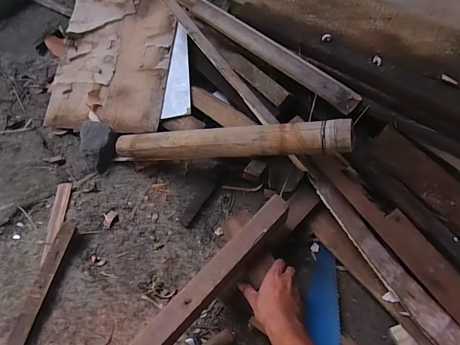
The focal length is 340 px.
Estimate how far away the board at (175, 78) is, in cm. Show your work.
Opposite edges: (180, 24), (164, 119)
Real size ≈ 25.2 cm
Apparent size = sqrt((180 - 164)^2 + (119 - 24)^2) = 96 px
Distance from the camera = focal length * real size / apparent size = 340 * 25.2 / 96 = 89.2 cm
